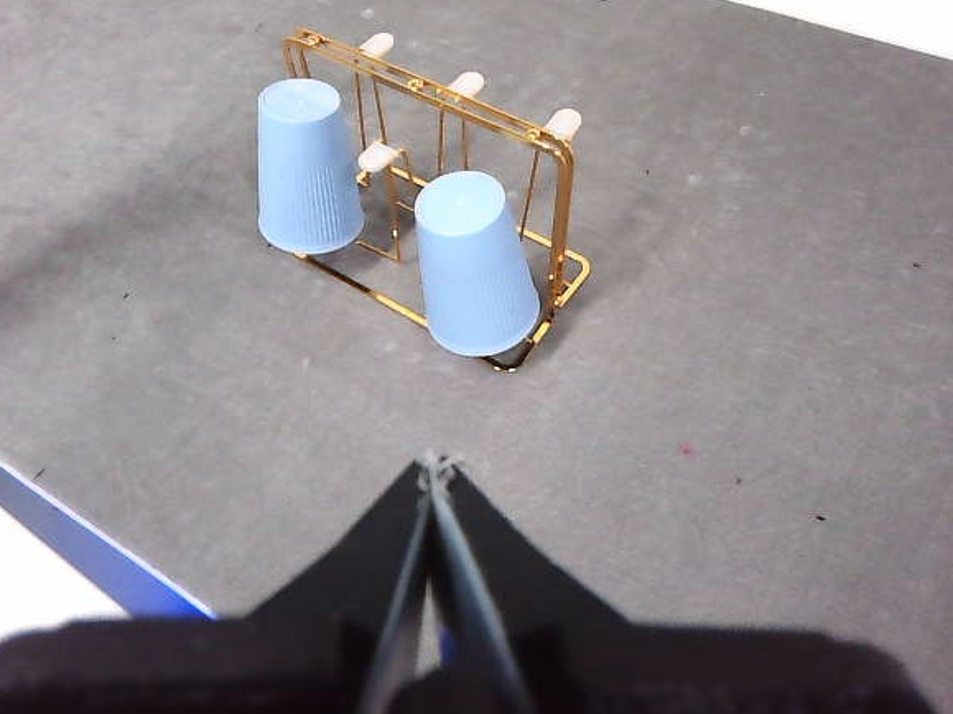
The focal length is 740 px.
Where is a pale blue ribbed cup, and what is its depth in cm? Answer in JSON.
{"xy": [311, 213], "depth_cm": 51.3}
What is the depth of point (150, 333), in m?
0.576
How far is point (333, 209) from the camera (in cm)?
51.8
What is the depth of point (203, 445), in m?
0.521
